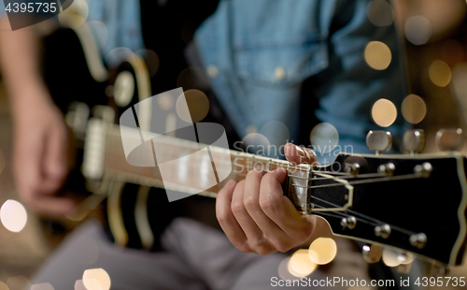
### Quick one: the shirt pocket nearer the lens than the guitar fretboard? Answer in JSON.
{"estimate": false}

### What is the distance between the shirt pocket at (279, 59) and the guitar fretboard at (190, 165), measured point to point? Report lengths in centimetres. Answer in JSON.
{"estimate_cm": 19}

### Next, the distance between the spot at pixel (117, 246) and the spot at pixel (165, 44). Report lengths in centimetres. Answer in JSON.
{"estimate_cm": 29}

